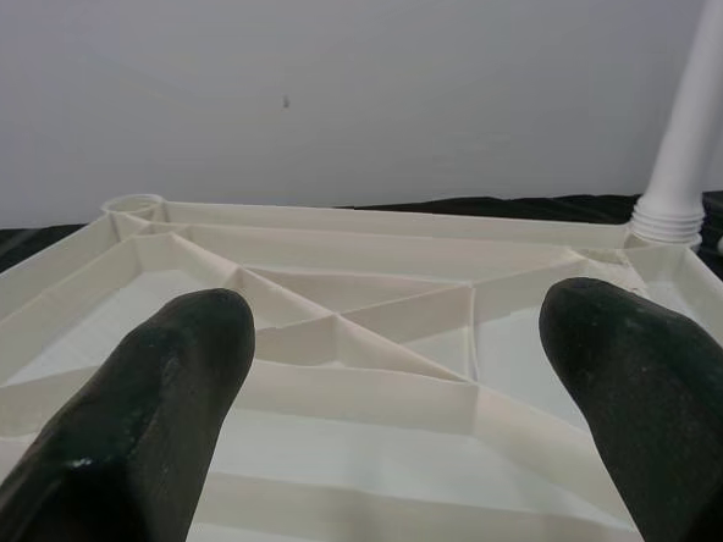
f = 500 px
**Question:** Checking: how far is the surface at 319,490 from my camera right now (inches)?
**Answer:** About 7.5 inches.

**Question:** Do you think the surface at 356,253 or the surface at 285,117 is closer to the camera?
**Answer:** The surface at 356,253.

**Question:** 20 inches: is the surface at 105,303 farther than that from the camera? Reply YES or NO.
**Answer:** NO.

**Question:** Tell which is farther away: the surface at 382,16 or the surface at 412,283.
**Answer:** The surface at 382,16.

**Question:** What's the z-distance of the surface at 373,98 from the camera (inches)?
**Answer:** About 20.3 inches.

